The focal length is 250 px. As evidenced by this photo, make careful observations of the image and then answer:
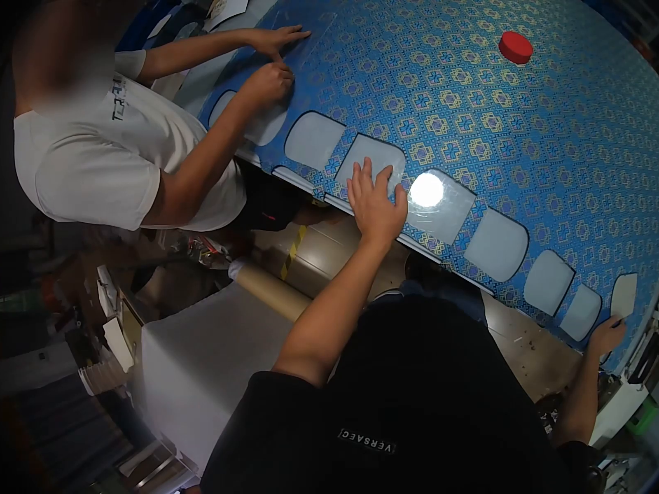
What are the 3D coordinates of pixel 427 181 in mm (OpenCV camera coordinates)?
(645, -440, 1556)

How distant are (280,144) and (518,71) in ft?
2.002

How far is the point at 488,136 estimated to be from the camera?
0.408 m

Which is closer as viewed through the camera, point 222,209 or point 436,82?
point 436,82

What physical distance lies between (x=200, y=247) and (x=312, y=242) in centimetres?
73.6

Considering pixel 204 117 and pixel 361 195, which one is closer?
pixel 361 195

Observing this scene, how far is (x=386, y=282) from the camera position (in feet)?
4.675

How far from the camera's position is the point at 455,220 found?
17.87 inches

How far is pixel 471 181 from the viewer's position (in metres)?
0.435

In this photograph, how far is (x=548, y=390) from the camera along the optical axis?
99.5cm

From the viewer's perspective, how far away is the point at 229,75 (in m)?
0.595

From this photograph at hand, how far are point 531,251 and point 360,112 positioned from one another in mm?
470

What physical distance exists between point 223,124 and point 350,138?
10.46 inches

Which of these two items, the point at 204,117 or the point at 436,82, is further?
the point at 204,117

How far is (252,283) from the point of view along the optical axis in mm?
1487

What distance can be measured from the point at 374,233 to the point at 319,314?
0.176 meters

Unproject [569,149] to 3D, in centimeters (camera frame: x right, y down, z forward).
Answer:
(53.4, -22.0, 33.8)

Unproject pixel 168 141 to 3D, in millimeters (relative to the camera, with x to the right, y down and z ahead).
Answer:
(-348, -223, 428)

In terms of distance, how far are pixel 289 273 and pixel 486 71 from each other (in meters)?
1.485

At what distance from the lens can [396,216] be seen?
44.5 cm

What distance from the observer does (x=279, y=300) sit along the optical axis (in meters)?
1.441
